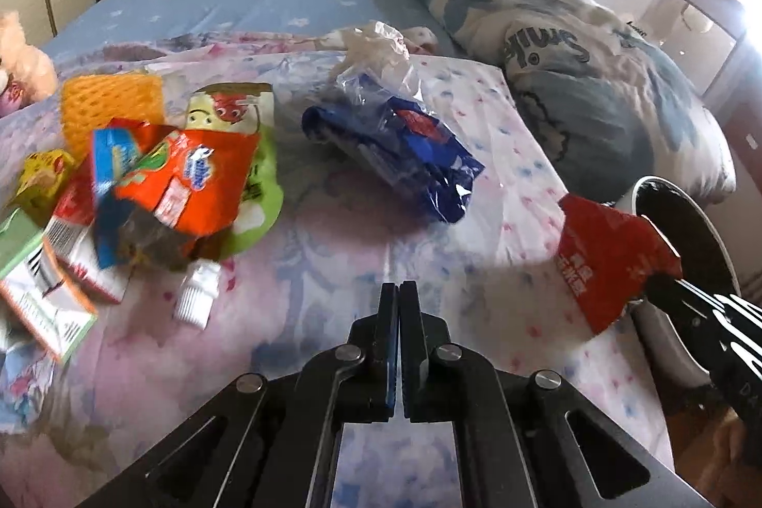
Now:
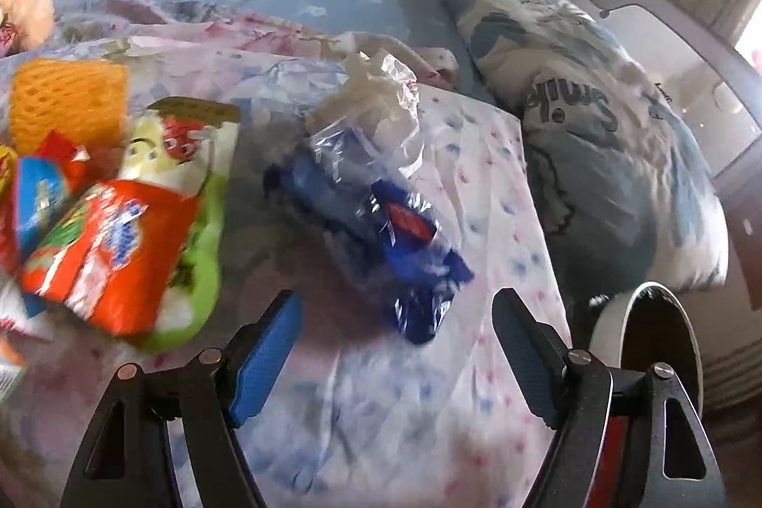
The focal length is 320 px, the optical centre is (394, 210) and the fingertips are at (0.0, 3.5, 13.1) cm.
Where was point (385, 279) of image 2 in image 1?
[413, 170]
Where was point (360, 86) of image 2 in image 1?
[360, 50]
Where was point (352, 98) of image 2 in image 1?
[356, 59]
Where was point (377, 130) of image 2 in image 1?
[383, 75]
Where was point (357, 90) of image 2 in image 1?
[359, 53]
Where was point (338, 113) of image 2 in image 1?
[349, 67]
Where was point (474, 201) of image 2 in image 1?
[474, 129]
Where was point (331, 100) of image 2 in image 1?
[339, 66]
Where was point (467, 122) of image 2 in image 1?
[455, 75]
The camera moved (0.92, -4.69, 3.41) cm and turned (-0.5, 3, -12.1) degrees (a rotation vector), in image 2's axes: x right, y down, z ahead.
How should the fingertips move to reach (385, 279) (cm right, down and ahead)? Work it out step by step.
In image 1: (413, 170)
Lens distortion: small
With the camera's turn undone = (413, 170) rotated by (0.5, -3, 12.1) degrees = (405, 170)
Parallax in y = 170 − 279 = -109 px
Pixels from centre = 170 − 210 = -40 px
Depth = (focal length × move down − pixels from centre × move ahead) ÷ parallax = (320 × (-4.69) − (-40) × 3.41) ÷ (-109) = (-1500.8 − (-136.4)) ÷ (-109) = -1364.4 ÷ (-109) = 12.5 cm
Right of the camera = (x − centre x) × depth ÷ focal length = (385 − 394) × 12.5 ÷ 320 = -0.4 cm
Down from the camera = (y − centre y) × depth ÷ focal length = (279 − 210) × 12.5 ÷ 320 = 2.7 cm
From the fingertips = (right, down, depth) − fingertips = (-0.4, 2.7, 12.5) − (0.0, 3.5, 13.1) = (-0.4, -0.8, -0.6) cm
Would closing now pinch that exact spot? yes
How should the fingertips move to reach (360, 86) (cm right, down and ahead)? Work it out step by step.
In image 1: (360, 50)
Lens distortion: too large to triangulate
Depth by eye ≈ 14.7 cm
Right of the camera ≈ -1.7 cm
Down from the camera ≈ -6.0 cm
From the fingertips = (right, down, depth) − fingertips = (-1.7, -6.0, 14.7) − (0.0, 3.5, 13.1) = (-1.7, -9.5, 1.6) cm
Would closing now pinch that exact spot? no
